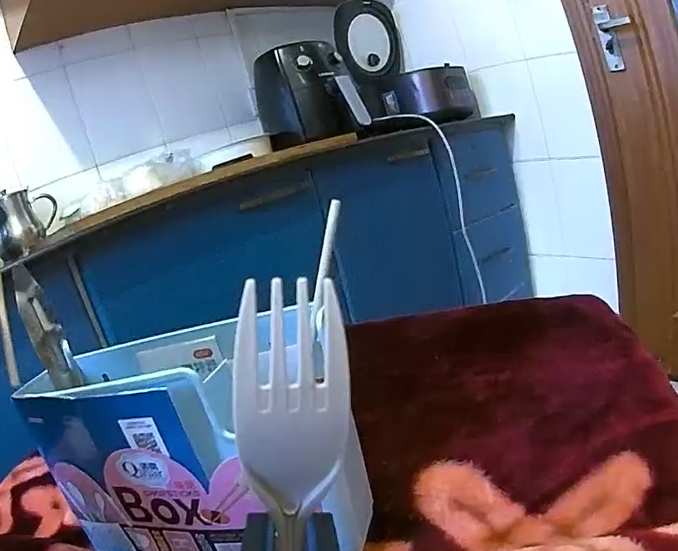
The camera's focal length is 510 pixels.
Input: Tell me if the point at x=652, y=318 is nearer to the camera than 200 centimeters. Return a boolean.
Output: True
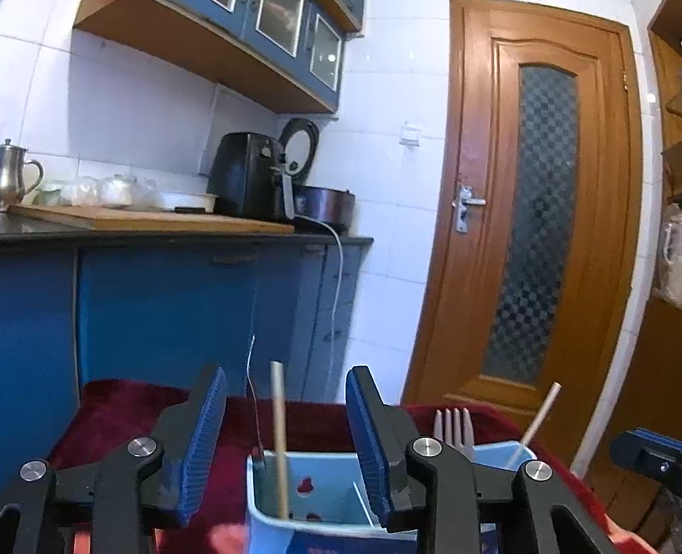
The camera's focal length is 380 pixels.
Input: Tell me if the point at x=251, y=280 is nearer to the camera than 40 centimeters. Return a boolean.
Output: False
